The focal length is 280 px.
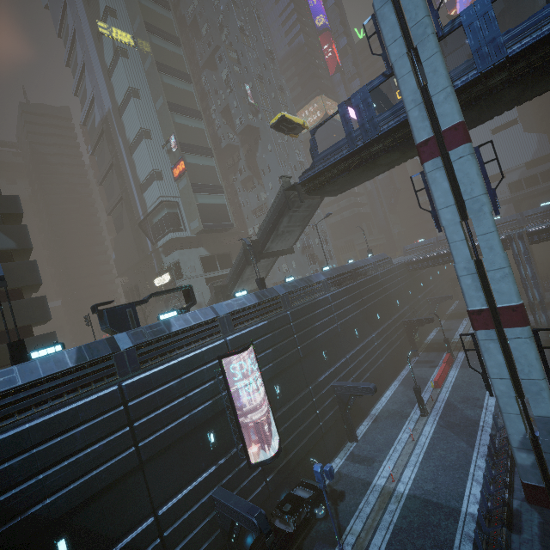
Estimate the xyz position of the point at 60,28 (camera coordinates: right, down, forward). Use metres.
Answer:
(-40.30, -46.28, 51.69)

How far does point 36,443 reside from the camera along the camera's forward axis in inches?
400

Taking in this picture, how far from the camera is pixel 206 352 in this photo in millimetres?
15672

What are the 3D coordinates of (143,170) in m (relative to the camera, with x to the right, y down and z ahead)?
(-18.68, -14.88, 39.19)

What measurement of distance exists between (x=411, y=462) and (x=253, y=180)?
50.5m

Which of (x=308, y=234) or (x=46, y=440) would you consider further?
(x=308, y=234)

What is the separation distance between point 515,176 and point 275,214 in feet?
219

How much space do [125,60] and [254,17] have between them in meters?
31.1

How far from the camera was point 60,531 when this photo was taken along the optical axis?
1021 centimetres

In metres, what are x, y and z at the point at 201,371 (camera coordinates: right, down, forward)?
(-4.06, 5.34, 15.20)

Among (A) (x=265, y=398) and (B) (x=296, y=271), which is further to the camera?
(B) (x=296, y=271)

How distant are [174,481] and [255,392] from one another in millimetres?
6206

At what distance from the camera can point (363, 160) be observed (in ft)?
58.7

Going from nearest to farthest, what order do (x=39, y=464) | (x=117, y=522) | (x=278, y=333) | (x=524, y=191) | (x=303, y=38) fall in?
(x=39, y=464) → (x=117, y=522) → (x=278, y=333) → (x=524, y=191) → (x=303, y=38)

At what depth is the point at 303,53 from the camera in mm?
70938

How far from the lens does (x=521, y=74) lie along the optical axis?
1260 centimetres

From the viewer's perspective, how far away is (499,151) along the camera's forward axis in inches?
2440

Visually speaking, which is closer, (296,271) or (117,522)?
(117,522)

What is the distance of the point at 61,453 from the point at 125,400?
8.80 ft

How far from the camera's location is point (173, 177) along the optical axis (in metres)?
39.5

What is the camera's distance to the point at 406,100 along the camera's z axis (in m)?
14.4

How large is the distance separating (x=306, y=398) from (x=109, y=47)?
174 feet

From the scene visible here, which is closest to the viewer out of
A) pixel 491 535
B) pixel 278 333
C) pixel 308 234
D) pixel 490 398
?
pixel 491 535
